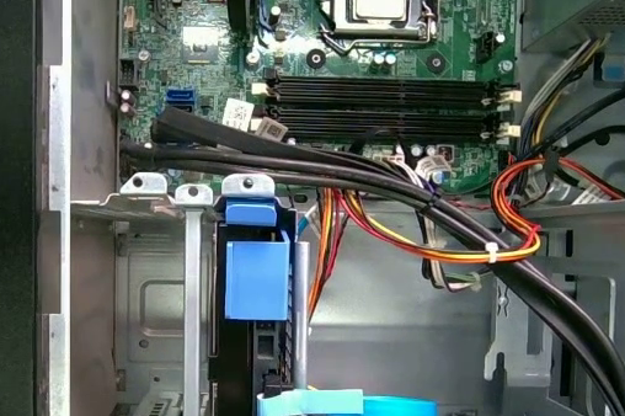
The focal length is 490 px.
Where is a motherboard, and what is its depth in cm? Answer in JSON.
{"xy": [305, 51], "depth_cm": 29.7}
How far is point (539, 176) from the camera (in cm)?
30.6
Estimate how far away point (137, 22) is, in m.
0.29
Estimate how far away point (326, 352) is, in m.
0.32
